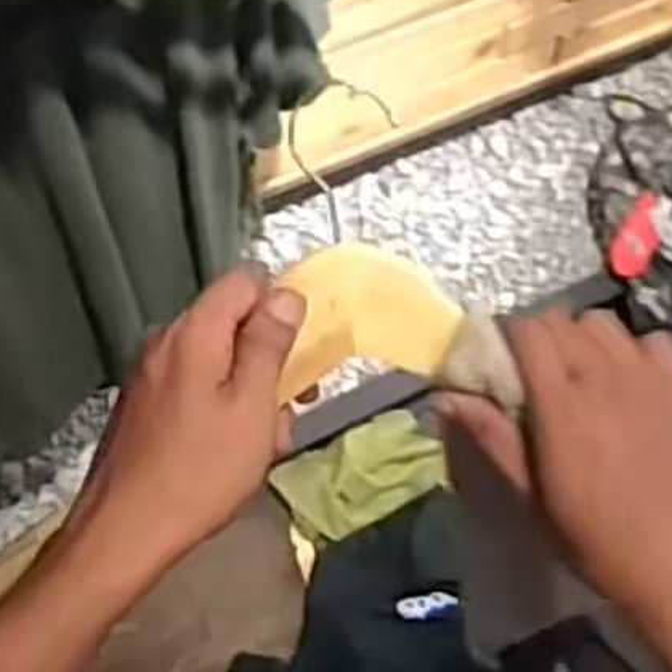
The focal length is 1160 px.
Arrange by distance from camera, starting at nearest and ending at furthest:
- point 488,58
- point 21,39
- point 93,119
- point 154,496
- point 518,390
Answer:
1. point 154,496
2. point 518,390
3. point 21,39
4. point 93,119
5. point 488,58

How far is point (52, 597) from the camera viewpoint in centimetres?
44.3

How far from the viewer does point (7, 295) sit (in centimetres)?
112.8

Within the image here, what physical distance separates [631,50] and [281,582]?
3.369 feet

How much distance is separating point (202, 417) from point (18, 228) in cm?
66.2

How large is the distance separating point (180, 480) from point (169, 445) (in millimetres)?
14

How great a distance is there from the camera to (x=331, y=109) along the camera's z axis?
162.7cm

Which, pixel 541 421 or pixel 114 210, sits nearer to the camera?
pixel 541 421

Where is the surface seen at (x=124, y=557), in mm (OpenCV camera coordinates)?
(-80, 84, 449)

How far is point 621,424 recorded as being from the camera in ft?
1.592

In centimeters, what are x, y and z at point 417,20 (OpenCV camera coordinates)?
(11.3, -43.8, 158.4)

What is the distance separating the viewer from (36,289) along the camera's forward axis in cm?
113.3

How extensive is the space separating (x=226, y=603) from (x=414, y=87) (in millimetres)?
774

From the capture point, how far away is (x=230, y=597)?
1.556 m

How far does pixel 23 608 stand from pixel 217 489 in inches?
3.27

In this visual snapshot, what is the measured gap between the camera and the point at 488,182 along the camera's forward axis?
178.3 cm

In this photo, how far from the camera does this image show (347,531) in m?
1.584

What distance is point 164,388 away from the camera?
1.529 feet

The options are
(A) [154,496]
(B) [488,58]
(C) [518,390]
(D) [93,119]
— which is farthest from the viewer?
(B) [488,58]

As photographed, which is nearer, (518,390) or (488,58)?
(518,390)

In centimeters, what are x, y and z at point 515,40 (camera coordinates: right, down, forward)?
(26.8, -44.1, 170.7)

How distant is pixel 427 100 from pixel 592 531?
4.330 ft

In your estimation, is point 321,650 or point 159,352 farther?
point 321,650
